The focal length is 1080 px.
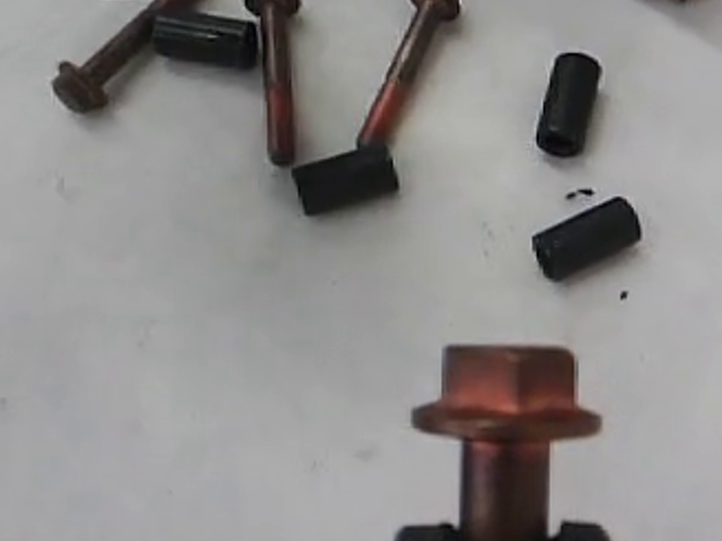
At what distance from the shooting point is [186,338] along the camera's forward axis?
375 mm

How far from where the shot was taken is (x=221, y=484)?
13.85 inches

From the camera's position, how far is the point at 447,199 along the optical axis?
38.5 cm

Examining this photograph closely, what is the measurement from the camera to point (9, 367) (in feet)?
1.242

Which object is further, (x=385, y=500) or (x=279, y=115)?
(x=279, y=115)

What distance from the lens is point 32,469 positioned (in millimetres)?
362

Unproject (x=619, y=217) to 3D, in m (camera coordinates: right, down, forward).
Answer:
(0.087, -0.018, 0.359)

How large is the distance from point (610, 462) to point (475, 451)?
24.3cm

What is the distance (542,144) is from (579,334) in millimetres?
73

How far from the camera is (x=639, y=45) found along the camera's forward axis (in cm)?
40.3

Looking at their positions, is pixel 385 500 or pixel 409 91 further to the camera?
pixel 409 91

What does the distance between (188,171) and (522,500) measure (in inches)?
12.31

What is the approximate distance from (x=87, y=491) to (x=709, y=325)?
0.689 ft

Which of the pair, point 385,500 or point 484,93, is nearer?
point 385,500

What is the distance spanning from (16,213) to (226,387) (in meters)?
0.104

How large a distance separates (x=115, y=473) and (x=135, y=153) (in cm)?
11.9

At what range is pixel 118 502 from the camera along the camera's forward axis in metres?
0.354

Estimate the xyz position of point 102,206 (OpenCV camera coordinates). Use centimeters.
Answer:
(-9.1, -2.2, 40.1)

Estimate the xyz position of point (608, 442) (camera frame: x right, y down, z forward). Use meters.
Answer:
(0.080, 0.056, 0.341)

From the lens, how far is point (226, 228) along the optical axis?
1.284 feet

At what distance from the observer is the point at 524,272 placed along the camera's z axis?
37.0 cm
